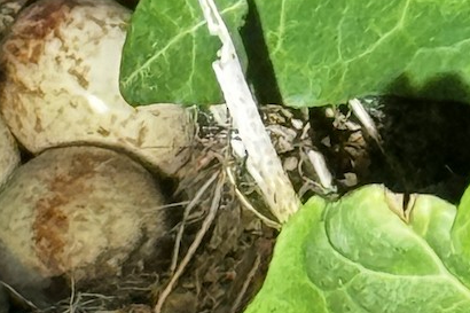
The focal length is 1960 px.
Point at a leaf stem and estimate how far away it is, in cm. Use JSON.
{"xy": [218, 25], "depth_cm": 15.6}
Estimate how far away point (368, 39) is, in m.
0.146
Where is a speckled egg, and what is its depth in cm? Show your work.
Location: (83, 84)
Edge pixels: (13, 26), (183, 166)
Size in pixels = √((183 - 13)² + (166 - 26)²) = 220 px
Actual size ≈ 2.1 cm
Distance from the camera = focal length · actual size / size in pixels = 1960 · 2.1 / 220 = 18.7 cm
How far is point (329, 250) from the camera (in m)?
0.143
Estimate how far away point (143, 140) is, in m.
0.190
